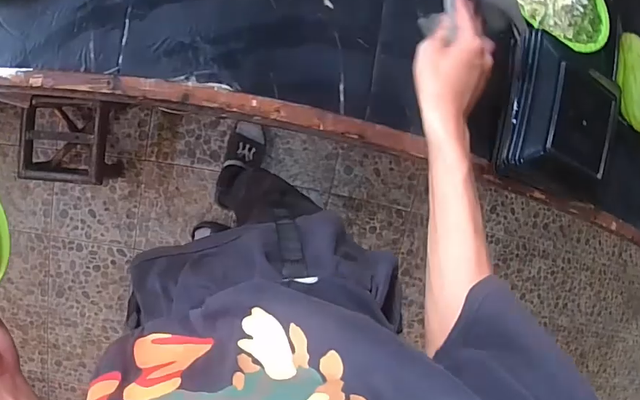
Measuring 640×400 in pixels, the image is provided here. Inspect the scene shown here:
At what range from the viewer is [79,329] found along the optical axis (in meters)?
1.30

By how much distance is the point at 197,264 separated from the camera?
44.7 cm

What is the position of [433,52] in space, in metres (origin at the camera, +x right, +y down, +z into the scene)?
(0.121, -0.149, 0.427)

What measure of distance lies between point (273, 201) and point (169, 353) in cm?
31.4

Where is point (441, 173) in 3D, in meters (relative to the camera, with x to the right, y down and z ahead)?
(0.120, -0.028, 0.425)

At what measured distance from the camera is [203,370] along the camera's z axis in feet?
0.98

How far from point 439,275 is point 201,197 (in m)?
1.02

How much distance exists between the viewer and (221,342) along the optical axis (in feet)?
1.09

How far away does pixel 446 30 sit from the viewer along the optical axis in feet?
1.47

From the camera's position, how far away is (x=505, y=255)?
62.51 inches

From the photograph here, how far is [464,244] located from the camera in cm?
40.6

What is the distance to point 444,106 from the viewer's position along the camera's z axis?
0.42 m

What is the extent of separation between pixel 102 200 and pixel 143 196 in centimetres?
13.2

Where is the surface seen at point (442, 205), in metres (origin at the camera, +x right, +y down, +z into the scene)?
(0.120, 0.002, 0.423)

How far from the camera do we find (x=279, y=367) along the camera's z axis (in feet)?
0.96
